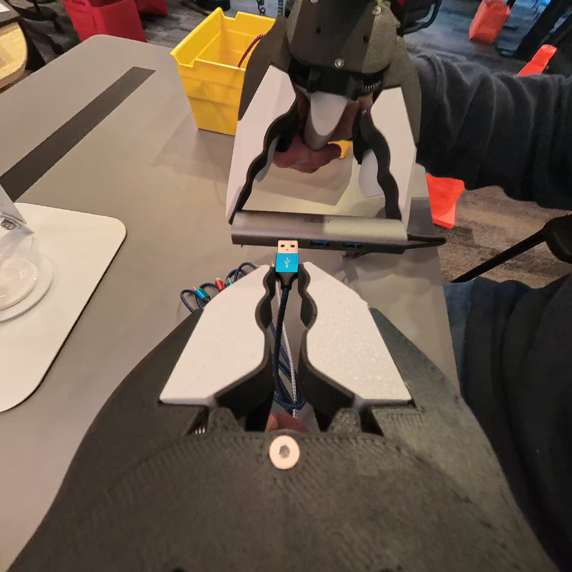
the yellow bin at [213, 74] observed depth: 340 millimeters
measured distance point [57, 23] to the grey table at [139, 173]: 3126 millimeters
camera distance the white mat at [74, 286] minus the grey USB hub at [318, 228]: 112 millimeters
depth of point [518, 30]: 3218 millimeters
depth of the grey table at [139, 173]: 360 millimeters
